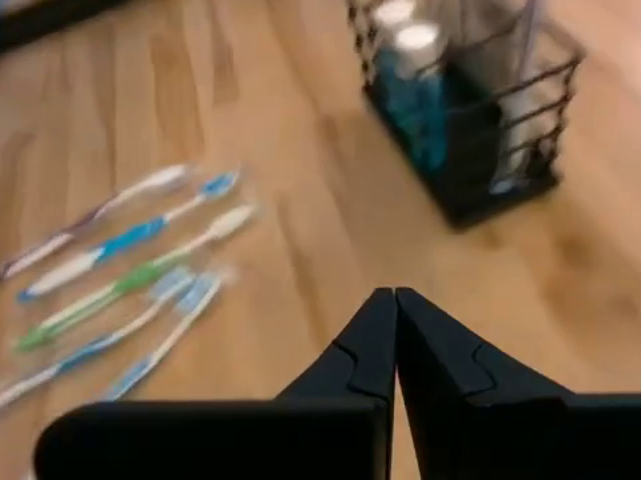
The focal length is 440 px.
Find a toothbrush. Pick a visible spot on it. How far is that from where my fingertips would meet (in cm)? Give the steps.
Where the fingertips would meet: at (401, 309), depth ~ 10.9 cm
Toothbrush: at (218, 187), depth ~ 34.6 cm
Ahead = object depth - fingertip depth = 34.6 - 10.9 = 23.7 cm
Right of the fingertips ~ -12.3 cm
Down from the fingertips ~ -5.7 cm
Total distance = sqrt(ahead**2 + right**2 + down**2) = sqrt(23.7**2 + (-12.3)**2 + (-5.7)**2) = 27.3 cm
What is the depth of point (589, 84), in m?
0.321
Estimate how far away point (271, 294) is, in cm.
28.6
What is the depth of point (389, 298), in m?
0.098
